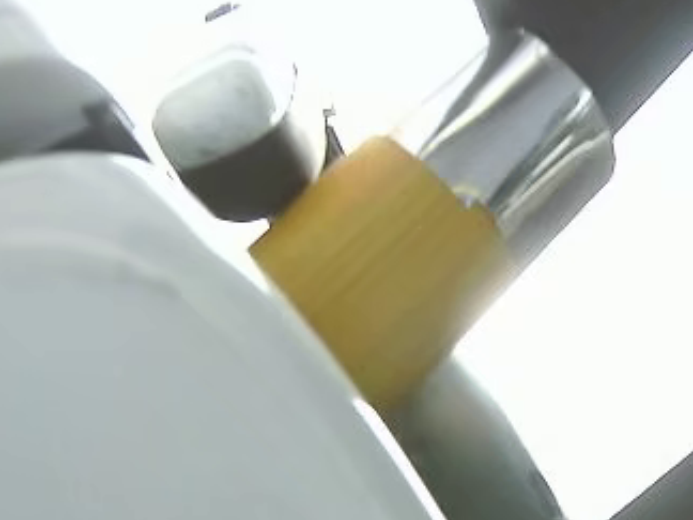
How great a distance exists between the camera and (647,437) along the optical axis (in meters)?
0.61

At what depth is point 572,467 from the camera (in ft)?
1.95

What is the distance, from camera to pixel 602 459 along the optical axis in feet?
1.98

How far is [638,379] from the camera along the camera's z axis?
22.59 inches

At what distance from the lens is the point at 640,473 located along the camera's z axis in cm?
63.7

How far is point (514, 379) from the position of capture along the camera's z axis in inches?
20.63

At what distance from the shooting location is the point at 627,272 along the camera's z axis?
20.32 inches

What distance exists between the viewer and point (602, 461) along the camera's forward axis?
60.5 centimetres
